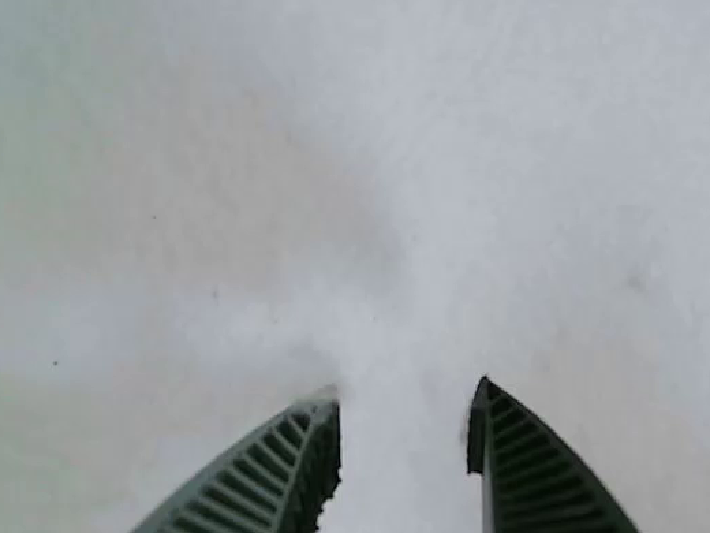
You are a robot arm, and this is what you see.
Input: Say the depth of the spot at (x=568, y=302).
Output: 15.8 cm
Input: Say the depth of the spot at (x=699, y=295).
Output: 16.1 cm
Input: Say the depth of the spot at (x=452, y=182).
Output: 15.4 cm
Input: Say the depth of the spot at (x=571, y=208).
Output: 15.7 cm
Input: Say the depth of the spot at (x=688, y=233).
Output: 16.0 cm
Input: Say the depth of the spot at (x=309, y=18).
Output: 14.9 cm
